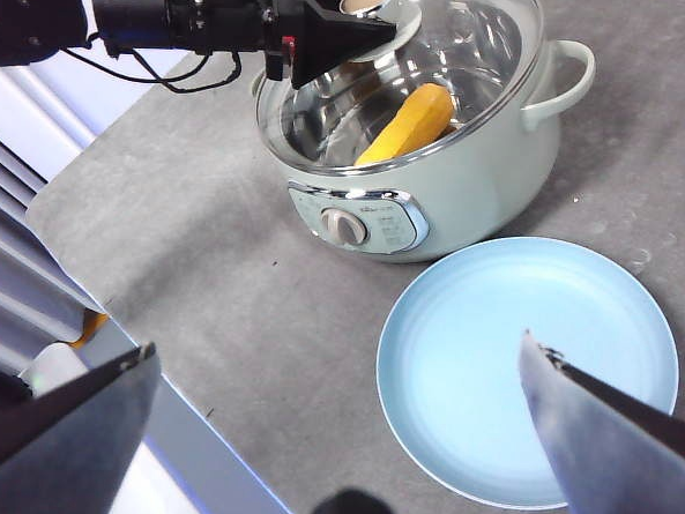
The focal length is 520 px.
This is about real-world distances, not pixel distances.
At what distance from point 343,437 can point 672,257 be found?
28.5 cm

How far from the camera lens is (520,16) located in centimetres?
40.7

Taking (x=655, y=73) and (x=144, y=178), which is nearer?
(x=655, y=73)

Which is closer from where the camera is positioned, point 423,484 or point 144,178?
point 423,484

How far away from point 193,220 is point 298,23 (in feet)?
1.10

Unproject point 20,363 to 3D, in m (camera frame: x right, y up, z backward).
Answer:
(-0.931, -0.308, -1.517)

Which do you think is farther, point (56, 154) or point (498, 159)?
point (56, 154)

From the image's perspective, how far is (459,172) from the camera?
372 millimetres

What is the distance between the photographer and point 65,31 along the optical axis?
0.33m

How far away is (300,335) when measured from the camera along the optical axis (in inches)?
18.77

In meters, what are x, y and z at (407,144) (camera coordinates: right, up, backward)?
(0.056, 0.098, -0.452)

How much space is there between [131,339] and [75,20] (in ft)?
1.08

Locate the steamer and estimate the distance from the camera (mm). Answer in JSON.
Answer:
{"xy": [474, 166], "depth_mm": 372}

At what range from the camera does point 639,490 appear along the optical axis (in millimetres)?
89

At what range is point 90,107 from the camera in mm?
1365

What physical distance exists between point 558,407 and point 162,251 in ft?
1.86

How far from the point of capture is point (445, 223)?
1.324 feet

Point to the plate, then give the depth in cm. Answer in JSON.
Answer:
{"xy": [474, 362], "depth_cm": 39.8}

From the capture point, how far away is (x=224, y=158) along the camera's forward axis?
0.68m

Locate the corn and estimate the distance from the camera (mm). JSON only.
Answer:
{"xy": [410, 121], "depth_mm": 457}
